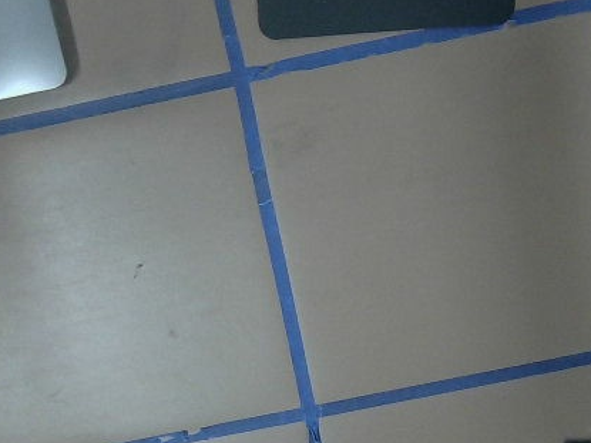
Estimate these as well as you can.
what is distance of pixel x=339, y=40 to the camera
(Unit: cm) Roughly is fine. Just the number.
43
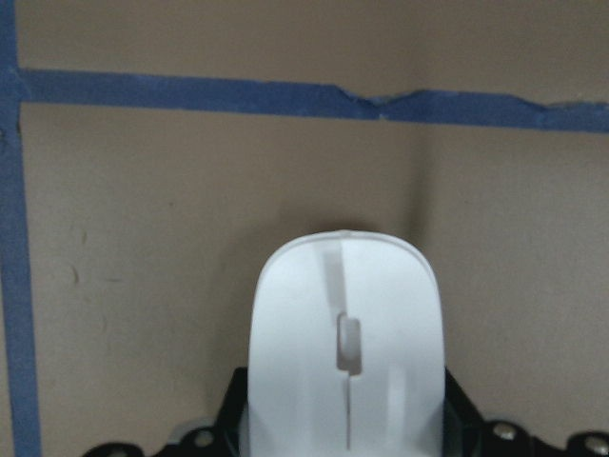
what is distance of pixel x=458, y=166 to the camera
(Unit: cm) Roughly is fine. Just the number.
14
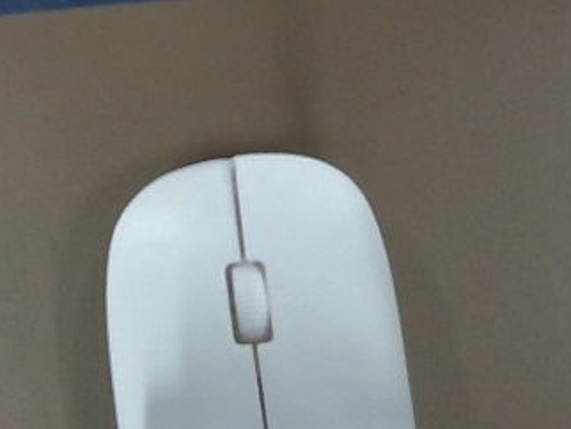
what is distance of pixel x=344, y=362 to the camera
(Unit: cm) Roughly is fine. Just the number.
16
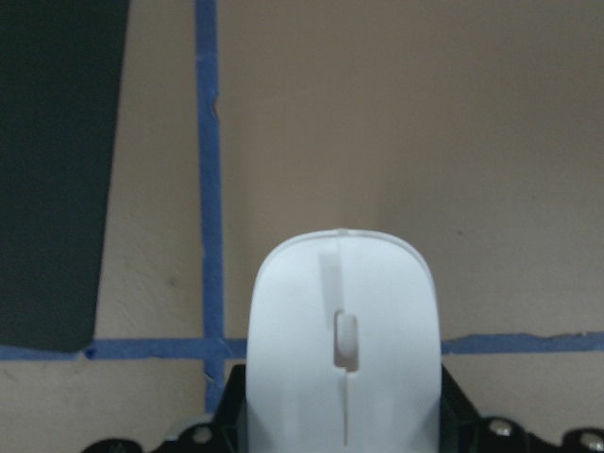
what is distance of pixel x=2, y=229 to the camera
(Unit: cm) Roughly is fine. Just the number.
20
